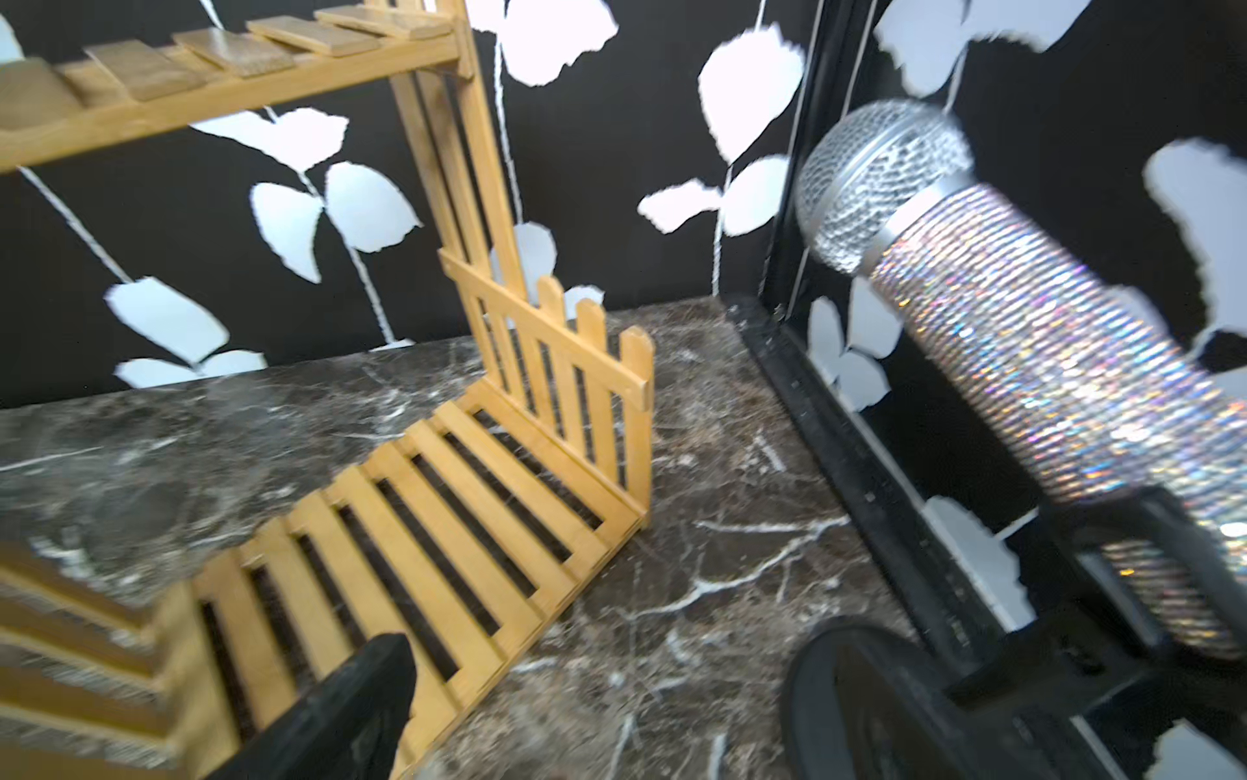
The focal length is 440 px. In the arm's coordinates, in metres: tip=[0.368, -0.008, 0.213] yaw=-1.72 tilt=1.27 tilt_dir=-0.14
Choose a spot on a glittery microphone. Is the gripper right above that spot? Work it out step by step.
Glittery microphone: pixel (1106, 413)
Going straight down, the gripper lands: below the image
Error right in the image ≈ 0.121 m
Error up in the image ≈ 0.041 m
Image right, in the arm's axes = (cos(yaw), sin(yaw)) = (cos(-1.72), sin(-1.72)) = (-0.149, -0.989)
Image up, in the arm's axes = (-sin(yaw), cos(yaw)) = (0.989, -0.149)
Move = error right * image right + error up * image up = 0.121 * (-0.149, -0.989) + 0.041 * (0.989, -0.149) = (0.023, -0.126) m
Target = tip + move = (0.368, -0.008) + (0.023, -0.126) = (0.391, -0.134) m
Length of the move = sqrt(0.023^2 + (-0.126)^2) = 0.128 m
Lined up (within 0.02 m)? 0.128 >= 0.02, so no
